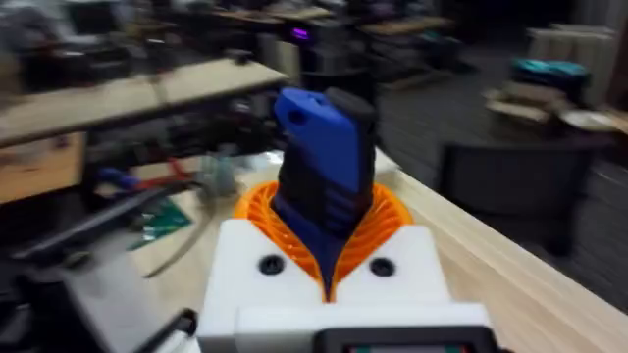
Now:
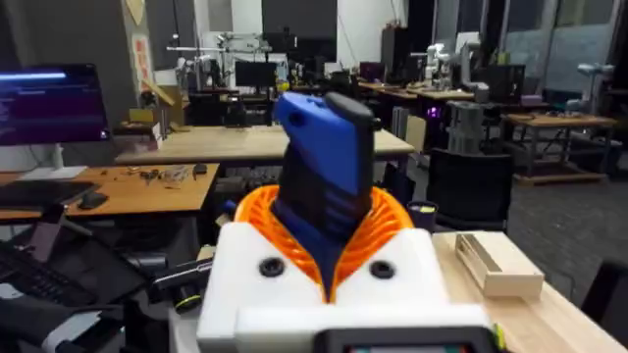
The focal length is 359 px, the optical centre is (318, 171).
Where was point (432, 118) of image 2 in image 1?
[299, 40]
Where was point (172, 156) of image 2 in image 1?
[20, 133]
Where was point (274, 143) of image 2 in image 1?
[141, 97]
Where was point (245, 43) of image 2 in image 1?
out of view
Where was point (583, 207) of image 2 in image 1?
[437, 101]
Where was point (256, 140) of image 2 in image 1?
[119, 98]
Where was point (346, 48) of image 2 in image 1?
out of view
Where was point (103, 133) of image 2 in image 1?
out of view
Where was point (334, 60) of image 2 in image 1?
out of view
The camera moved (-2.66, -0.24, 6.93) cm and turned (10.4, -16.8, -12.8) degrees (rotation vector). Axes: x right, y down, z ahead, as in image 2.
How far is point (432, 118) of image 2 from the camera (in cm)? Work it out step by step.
Match in image 1: (299, 40)
Lens distortion: small
Corrected for the turn = (299, 40) rotated by (-10.4, 16.8, 12.8) degrees = (426, 117)
Parallax in x = 426 - 432 = -6 px, too small to triangulate
Estimated depth: about 474.4 cm
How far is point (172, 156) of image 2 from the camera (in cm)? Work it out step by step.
Match in image 1: (20, 133)
Lens distortion: small
Corrected for the turn = (20, 133) rotated by (-10.4, 16.8, 12.8) degrees = (174, 156)
Parallax in x = 174 - 172 = 2 px, too small to triangulate
Estimated depth: about 231.2 cm
